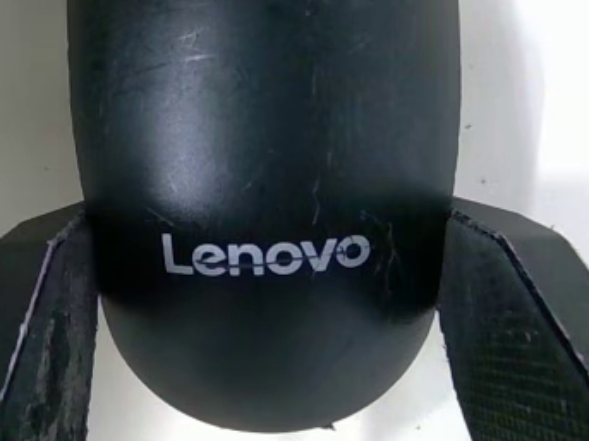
From the lens, the mouse cover at (258,95) is about 3.2 inches away.
From where the picture was taken, the point at (574,67) is about 5.2 inches away.
Of the point at (570,115) and the point at (541,235), the more remote from the camera is the point at (570,115).
From the look of it, the point at (572,54) is 5.2 inches from the camera.
From where the picture was taken, the point at (205,342) is about 3.4 inches away.
Relative to the camera, the point at (248,402) sits at a depth of 3.6 inches.
The depth of the point at (227,143) is 3.2 inches.
